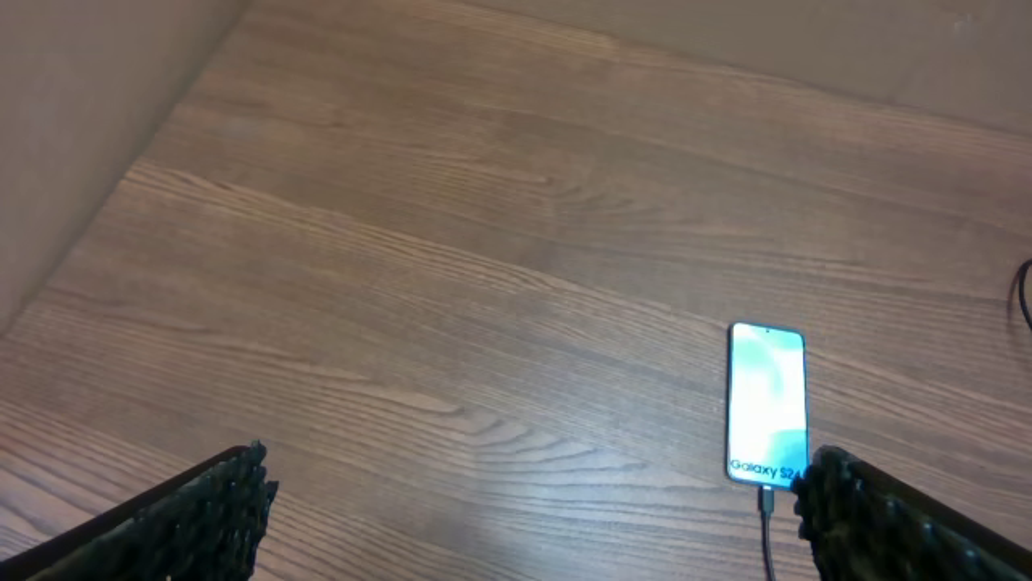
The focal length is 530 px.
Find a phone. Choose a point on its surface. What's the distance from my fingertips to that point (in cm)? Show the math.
Where the fingertips would meet: pixel (512, 477), depth ≈ 9.5 cm
Phone: pixel (768, 426), depth ≈ 50.4 cm
Forward = object depth - fingertip depth = 50.4 - 9.5 = 40.9 cm
Right of the fingertips ≈ 24.3 cm
Down from the fingertips ≈ 9.6 cm
Straight-line distance = √(forward² + right² + down²) = √(40.9² + 24.3² + 9.6²) = 48.5 cm
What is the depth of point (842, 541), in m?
0.08
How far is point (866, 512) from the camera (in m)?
0.08
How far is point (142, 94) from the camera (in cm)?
60.9
